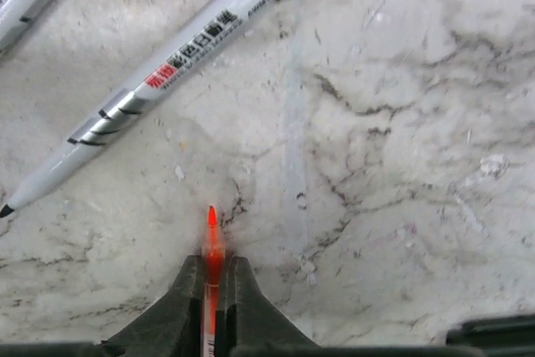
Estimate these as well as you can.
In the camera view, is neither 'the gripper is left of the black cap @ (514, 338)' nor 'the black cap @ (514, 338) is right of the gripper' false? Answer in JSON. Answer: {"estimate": "yes"}
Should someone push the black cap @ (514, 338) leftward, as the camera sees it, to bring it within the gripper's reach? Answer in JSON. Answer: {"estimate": "yes"}
